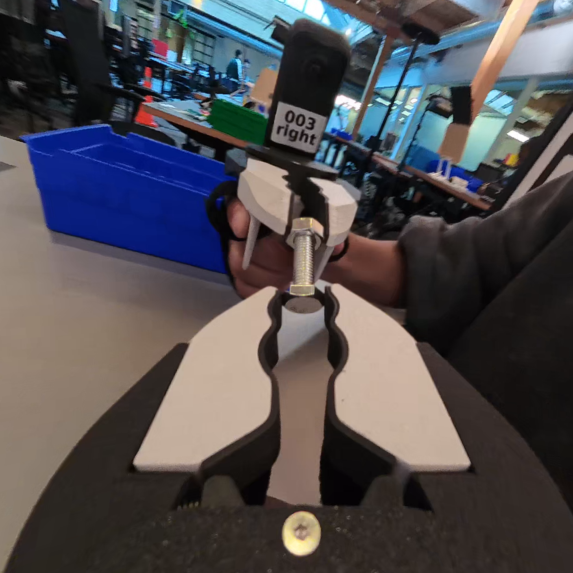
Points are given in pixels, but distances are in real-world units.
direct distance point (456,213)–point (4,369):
244.2 centimeters.
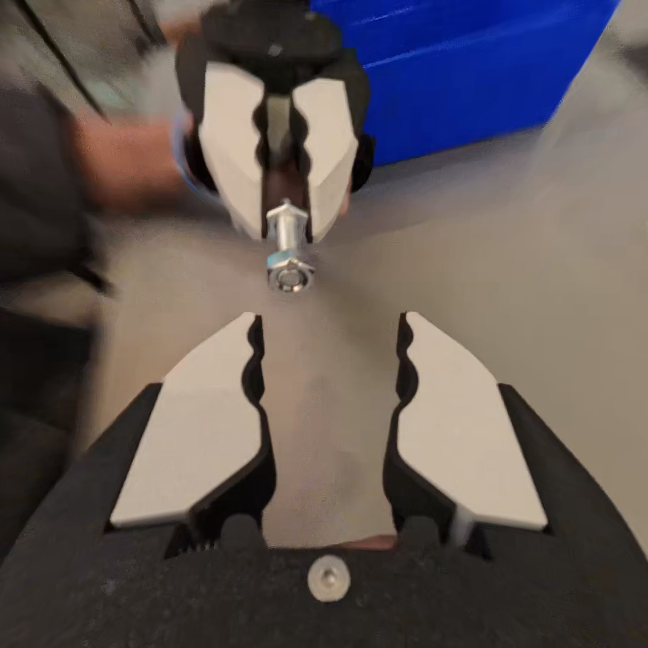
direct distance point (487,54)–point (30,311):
52.2 centimeters.
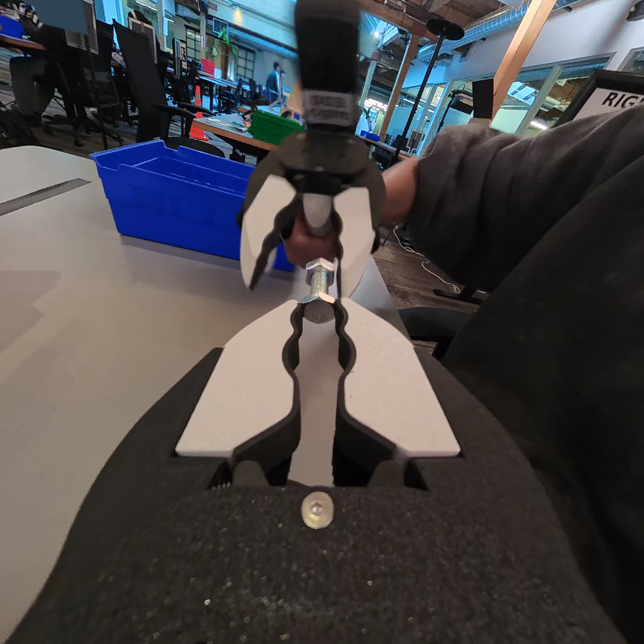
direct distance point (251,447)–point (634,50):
544.6 centimeters.
